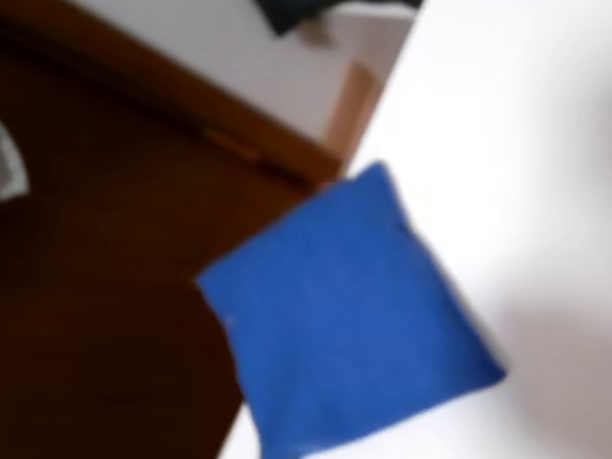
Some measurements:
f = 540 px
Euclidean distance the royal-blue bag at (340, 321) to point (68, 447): 37.0 centimeters
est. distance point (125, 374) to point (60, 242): 13.6 centimeters
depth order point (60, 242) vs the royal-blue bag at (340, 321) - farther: point (60, 242)
